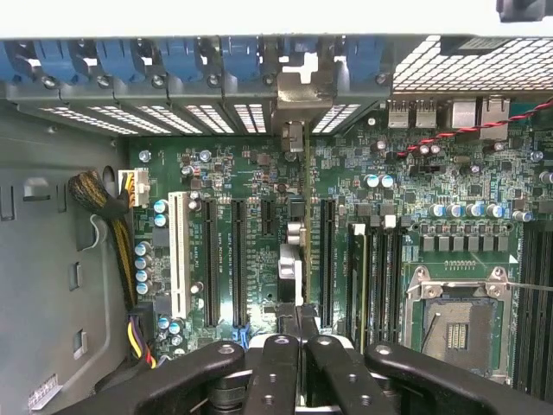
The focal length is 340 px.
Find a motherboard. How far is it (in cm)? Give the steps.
Pixel: (402, 244)
Edges: (134, 220), (522, 250)
Apparent span = √((522 - 134)² + (250 - 220)²) = 389 px
True span ≈ 27.6 cm
Depth = focal length · true span / apparent span = 340 · 27.6 / 389 = 24.1 cm
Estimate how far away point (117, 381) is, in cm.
18.4
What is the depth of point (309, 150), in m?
0.234
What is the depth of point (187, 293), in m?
0.233
